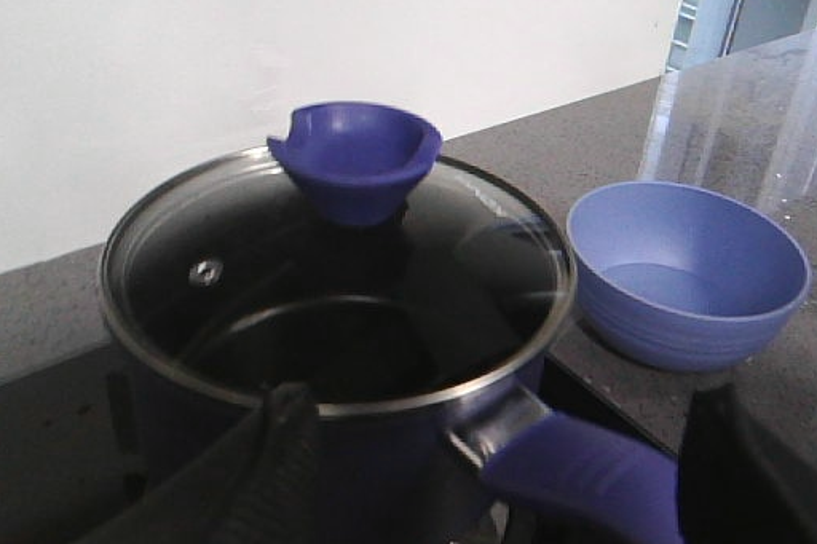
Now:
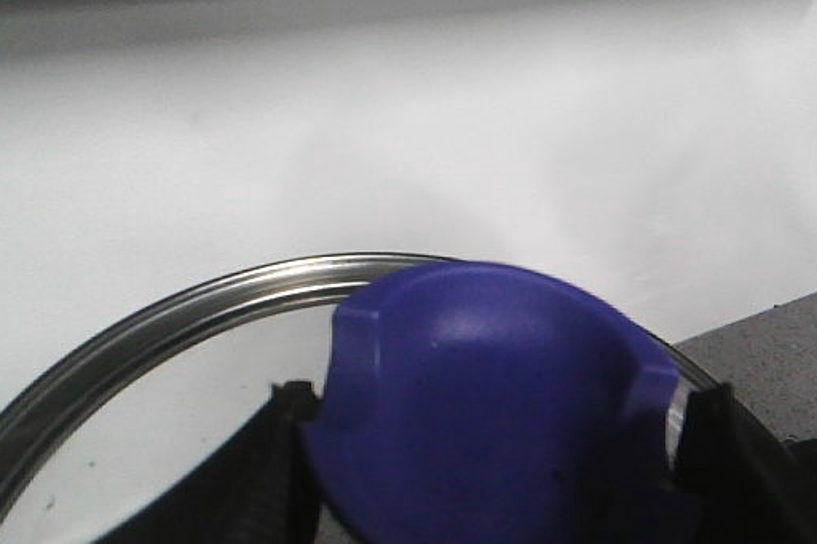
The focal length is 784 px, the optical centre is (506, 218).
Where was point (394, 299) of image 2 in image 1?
moved
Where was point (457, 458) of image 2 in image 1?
moved
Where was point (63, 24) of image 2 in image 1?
out of view
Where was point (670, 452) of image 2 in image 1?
on the gripper
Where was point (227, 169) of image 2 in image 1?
out of view
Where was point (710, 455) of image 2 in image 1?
on the gripper
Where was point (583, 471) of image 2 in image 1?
moved
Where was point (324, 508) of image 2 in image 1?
on the gripper
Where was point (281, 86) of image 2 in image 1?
out of view
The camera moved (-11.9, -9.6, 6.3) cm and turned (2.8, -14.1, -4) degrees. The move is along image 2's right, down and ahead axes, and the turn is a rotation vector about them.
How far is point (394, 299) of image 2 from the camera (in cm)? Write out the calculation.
In image 1: it moved, so can't triangulate
Depth: about 12.8 cm
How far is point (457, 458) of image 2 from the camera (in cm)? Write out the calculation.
In image 1: it moved, so can't triangulate
Depth: about 11.6 cm
